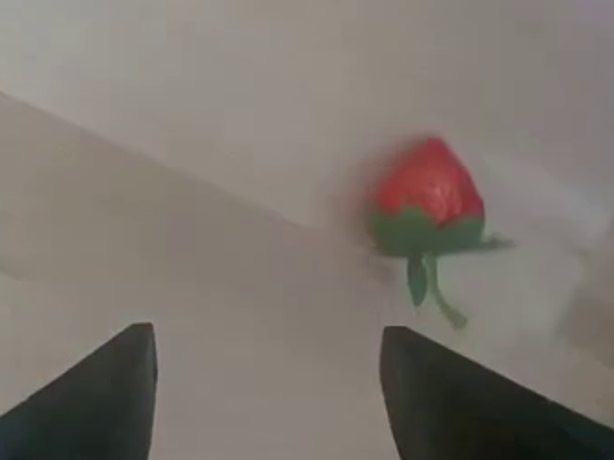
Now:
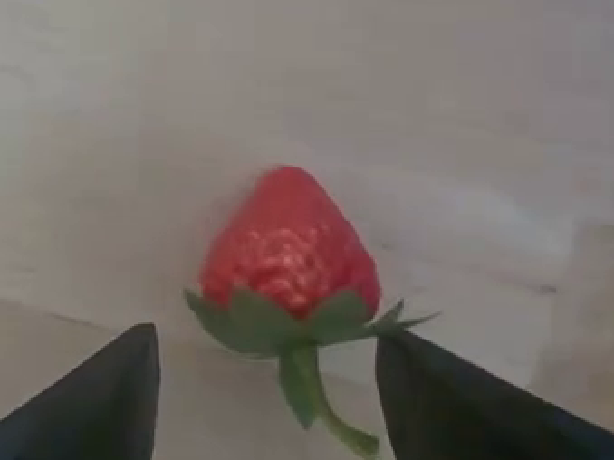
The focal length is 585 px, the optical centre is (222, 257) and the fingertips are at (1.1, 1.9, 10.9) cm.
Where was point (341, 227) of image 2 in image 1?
[466, 177]
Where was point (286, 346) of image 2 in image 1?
[419, 248]
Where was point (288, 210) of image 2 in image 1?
[438, 163]
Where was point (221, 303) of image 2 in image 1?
[393, 211]
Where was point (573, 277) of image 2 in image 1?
[604, 246]
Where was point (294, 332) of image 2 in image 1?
[429, 238]
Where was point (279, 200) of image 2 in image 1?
[432, 156]
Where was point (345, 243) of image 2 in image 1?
[468, 187]
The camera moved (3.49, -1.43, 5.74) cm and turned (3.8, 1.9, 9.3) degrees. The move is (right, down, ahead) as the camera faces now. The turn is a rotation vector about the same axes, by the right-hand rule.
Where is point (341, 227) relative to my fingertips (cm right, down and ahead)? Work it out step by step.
In image 1: (466, 177)
Lens distortion: small
Without the rotation = (466, 177) rotated by (-3.8, -1.9, -9.3) degrees = (429, 181)
Disparity in x = 429 - 341 = 88 px
Pixels from centre = 429 - 222 = 207 px
Depth = (focal length * move right - pixels from centre * move ahead) / disparity = (585 * 3.49 - 207 * 5.74) / 88 = (2041.65 - 1188.18) / 88 = 853.47 / 88 = 9.7 cm
Right of the camera = (x - centre x) * depth / focal length = (341 - 222) * 9.7 / 585 = 2.0 cm
Down from the camera = (y - centre y) * depth / focal length = (227 - 257) * 9.7 / 585 = -0.5 cm
From the fingertips = (right, down, depth) - fingertips = (2.0, -0.5, 9.7) - (1.1, 1.9, 10.9) = (0.9, -2.4, -1.2) cm
If I closed now, would that point be between the fingertips? no
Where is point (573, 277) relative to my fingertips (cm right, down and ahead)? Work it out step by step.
In image 1: (604, 246)
Lens distortion: small
Without the rotation = (604, 246) rotated by (-3.8, -1.9, -9.3) degrees = (573, 226)
Disparity in y = 226 - 277 = -51 px
Pixels from centre = 226 - 257 = -31 px
Depth = (focal length * move down - pixels from centre * move ahead) / disparity = (585 * (-1.43) - (-31) * 5.74) / (-51) = (-836.55 - (-177.94)) / (-51) = -658.61 / (-51) = 12.9 cm
Right of the camera = (x - centre x) * depth / focal length = (573 - 222) * 12.9 / 585 = 7.7 cm
Down from the camera = (y - centre y) * depth / focal length = (277 - 257) * 12.9 / 585 = 0.4 cm
From the fingertips = (right, down, depth) - fingertips = (7.7, 0.4, 12.9) - (1.1, 1.9, 10.9) = (6.6, -1.5, 2.0) cm
If I closed now, would that point be between the fingertips? no
